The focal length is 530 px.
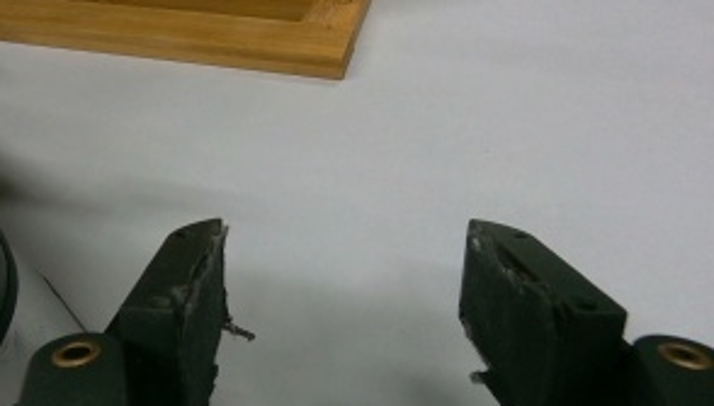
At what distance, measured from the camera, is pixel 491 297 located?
0.09 metres

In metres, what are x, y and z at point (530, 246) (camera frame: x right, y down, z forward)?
(0.028, 0.007, 0.090)

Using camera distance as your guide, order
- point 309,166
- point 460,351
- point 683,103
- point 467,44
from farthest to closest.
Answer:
point 467,44
point 683,103
point 309,166
point 460,351

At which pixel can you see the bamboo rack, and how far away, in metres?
(149, 8), 0.206 metres

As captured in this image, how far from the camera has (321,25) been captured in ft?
0.65

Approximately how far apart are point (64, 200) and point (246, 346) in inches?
3.09

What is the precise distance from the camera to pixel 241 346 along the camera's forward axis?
125mm

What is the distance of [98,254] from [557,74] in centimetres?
16.4

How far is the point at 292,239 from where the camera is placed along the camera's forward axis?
0.481 feet

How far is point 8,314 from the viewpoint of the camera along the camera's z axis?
79 mm

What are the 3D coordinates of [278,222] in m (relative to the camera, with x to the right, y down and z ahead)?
(-0.023, 0.006, 0.150)

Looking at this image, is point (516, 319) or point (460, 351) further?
point (460, 351)

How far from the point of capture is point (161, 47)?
0.20m

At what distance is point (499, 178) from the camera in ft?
0.54

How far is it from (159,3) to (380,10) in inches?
3.65

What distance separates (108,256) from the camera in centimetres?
14.1

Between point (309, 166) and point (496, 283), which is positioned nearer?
point (496, 283)

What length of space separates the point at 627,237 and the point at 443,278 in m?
0.05
